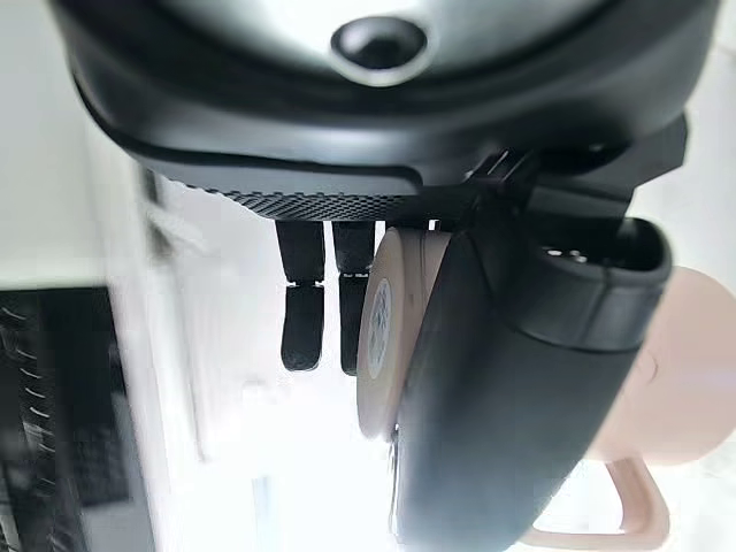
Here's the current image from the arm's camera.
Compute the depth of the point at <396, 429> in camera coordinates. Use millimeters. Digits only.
91

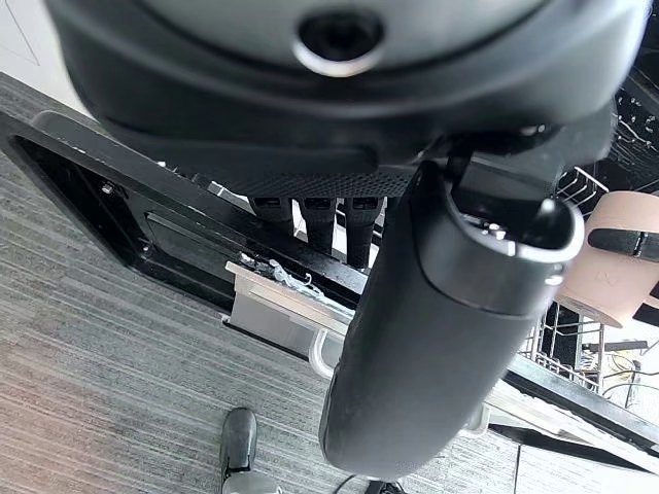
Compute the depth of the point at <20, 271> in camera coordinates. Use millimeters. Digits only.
574

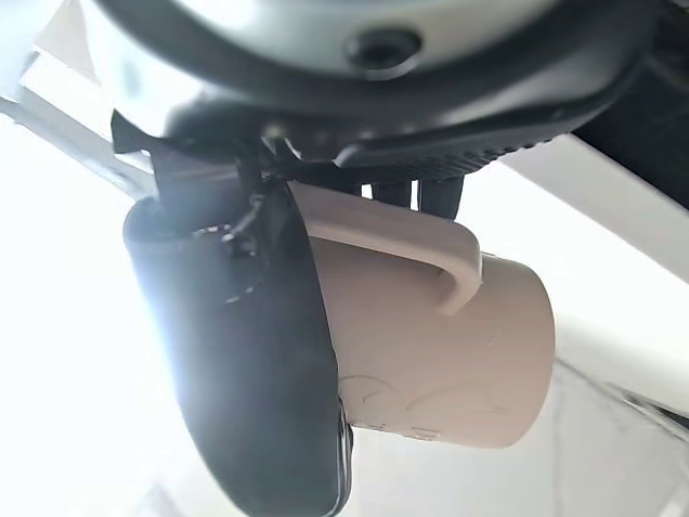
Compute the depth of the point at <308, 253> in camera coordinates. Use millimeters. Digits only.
65

